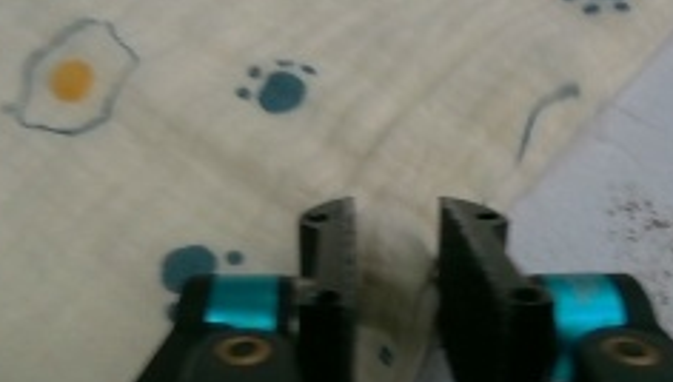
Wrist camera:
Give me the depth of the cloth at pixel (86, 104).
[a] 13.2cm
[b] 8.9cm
a
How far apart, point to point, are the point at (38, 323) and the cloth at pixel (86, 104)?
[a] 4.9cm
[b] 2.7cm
a
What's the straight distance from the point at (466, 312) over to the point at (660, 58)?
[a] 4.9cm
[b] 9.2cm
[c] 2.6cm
b
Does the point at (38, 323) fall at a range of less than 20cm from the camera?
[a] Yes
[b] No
a
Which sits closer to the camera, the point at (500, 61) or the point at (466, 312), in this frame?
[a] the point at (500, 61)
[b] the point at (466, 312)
b
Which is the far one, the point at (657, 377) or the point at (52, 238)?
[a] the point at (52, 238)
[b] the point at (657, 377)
a
